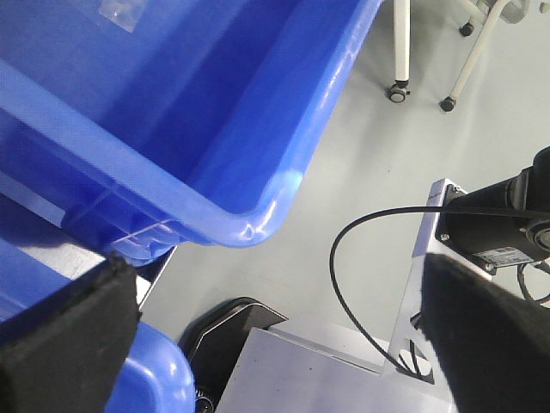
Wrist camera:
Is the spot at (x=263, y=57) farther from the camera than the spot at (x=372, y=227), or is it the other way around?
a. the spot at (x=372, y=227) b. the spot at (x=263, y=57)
a
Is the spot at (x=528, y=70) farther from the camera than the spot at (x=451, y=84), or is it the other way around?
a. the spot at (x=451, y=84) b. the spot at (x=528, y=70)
b
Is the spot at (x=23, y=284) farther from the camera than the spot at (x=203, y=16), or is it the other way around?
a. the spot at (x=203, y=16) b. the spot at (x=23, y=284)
a
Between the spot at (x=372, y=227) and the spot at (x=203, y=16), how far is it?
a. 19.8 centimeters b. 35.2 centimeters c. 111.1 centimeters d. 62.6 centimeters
c
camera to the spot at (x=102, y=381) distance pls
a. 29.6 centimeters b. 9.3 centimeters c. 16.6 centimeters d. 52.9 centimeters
b
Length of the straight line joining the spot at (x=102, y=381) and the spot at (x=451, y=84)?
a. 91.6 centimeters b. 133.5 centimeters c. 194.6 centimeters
c
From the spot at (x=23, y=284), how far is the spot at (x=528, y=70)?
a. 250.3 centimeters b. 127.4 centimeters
a
